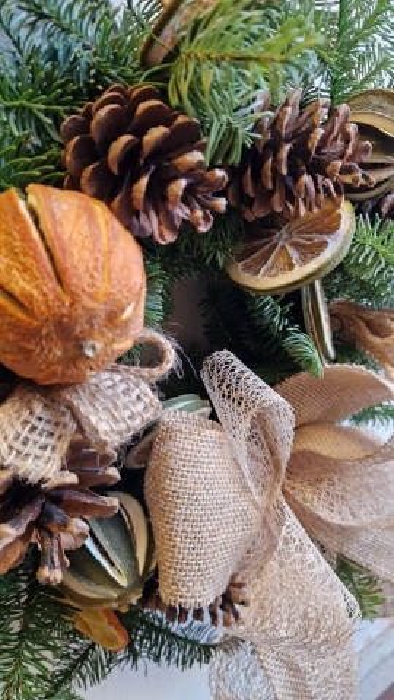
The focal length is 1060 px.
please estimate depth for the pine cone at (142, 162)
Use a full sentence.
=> By my estimate, the pine cone at (142, 162) is 35.1 cm from the camera.
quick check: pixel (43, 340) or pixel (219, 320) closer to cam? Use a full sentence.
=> Between pixel (43, 340) and pixel (219, 320), the one that comes first in depth is pixel (43, 340).
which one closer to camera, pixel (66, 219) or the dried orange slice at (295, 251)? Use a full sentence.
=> In the comparison between pixel (66, 219) and the dried orange slice at (295, 251), the closer to the camera is pixel (66, 219).
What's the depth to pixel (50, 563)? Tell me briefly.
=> The distance from the camera to pixel (50, 563) is 35.5 cm.
